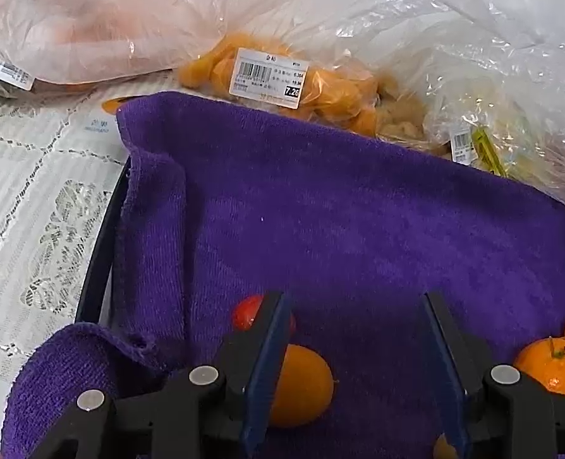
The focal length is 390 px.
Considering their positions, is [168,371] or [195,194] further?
[195,194]

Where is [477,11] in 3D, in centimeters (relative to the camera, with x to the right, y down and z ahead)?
(6.8, -8.0, 11.1)

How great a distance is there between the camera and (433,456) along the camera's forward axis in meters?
0.138

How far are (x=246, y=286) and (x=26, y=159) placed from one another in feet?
0.490

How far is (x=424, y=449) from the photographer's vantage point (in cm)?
14.1

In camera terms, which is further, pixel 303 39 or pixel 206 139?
pixel 303 39

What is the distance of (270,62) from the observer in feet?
0.888

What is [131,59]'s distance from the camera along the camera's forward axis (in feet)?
0.562

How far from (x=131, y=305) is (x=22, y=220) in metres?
0.082

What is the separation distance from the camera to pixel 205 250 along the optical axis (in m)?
0.185

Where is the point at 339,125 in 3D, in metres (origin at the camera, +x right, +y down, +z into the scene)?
(0.042, -0.078, 0.284)

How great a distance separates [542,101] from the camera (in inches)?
8.98

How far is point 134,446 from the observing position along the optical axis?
0.073m

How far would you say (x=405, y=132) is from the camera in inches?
10.96

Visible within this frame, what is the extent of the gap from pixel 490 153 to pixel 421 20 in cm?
12.2

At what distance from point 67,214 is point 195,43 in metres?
0.105

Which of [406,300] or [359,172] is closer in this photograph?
[406,300]

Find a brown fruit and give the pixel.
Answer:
(445, 456)
